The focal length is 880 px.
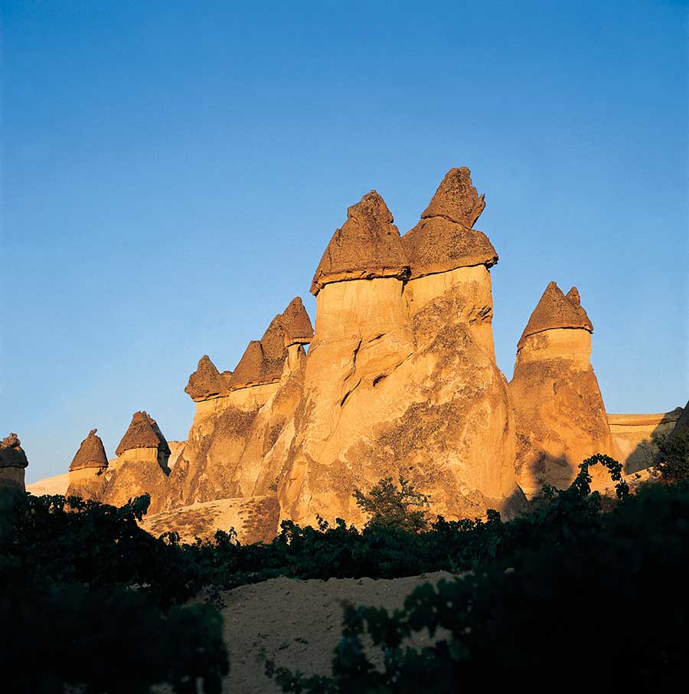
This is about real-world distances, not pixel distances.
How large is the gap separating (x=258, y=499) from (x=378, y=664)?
1494 cm

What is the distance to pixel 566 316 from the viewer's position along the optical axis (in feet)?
96.6

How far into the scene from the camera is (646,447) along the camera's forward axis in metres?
34.4

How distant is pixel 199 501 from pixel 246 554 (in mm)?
17658

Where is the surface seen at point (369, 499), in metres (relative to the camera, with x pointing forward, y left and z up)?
(17.41, -0.49, -3.03)

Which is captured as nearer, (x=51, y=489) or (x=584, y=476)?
(x=584, y=476)

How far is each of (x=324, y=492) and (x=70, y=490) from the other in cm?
1945

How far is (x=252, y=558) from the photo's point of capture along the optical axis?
10.7m

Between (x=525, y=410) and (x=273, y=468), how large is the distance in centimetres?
1079

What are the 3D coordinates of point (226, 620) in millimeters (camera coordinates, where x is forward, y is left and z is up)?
(7707, 1038, -2396)

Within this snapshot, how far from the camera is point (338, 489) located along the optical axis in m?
18.1

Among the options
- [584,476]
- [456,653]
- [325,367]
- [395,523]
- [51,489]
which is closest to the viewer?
[456,653]

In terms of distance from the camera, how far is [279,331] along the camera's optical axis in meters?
30.2

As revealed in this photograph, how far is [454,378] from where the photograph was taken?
62.1ft

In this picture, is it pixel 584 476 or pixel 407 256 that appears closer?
pixel 584 476

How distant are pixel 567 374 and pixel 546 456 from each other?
279 cm

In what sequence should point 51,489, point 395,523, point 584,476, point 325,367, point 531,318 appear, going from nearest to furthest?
point 584,476, point 395,523, point 325,367, point 531,318, point 51,489

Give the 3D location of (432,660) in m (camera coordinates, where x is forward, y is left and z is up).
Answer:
(3.72, -0.37, -1.33)

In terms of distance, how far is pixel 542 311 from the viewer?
30016 mm

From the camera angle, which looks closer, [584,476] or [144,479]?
[584,476]

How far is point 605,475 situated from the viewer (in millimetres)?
26922

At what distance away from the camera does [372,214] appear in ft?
66.3

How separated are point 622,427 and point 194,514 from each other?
81.5 feet
